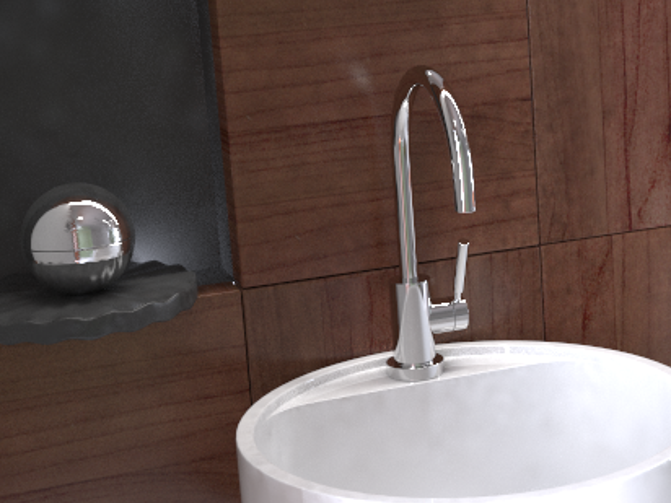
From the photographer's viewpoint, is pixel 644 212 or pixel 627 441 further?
pixel 644 212

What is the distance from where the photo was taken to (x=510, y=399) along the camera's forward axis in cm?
143

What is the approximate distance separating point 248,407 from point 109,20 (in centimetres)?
41

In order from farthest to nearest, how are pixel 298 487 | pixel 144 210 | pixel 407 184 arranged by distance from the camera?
1. pixel 144 210
2. pixel 407 184
3. pixel 298 487

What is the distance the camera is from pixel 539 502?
1076 mm

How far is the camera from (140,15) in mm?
1450

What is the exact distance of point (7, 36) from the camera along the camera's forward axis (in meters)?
1.42

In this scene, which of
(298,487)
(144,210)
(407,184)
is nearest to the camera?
(298,487)

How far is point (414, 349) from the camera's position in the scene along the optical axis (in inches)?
55.2

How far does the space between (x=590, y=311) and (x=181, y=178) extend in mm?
451

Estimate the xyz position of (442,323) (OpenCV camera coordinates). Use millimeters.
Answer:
(104, 70, 1407)

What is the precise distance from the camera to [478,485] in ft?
4.70

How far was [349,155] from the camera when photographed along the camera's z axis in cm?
142

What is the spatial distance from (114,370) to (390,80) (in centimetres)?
38

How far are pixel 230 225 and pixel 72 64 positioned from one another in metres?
0.22

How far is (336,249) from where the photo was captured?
1432mm

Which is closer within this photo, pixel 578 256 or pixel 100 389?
pixel 100 389

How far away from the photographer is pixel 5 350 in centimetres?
136

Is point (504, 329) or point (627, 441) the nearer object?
point (627, 441)

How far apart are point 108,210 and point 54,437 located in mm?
231

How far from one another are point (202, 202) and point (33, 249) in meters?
0.24

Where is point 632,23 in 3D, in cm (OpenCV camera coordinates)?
(31, -24, 147)

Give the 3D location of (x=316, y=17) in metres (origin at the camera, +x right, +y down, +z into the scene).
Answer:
(-0.02, -0.22, 1.38)
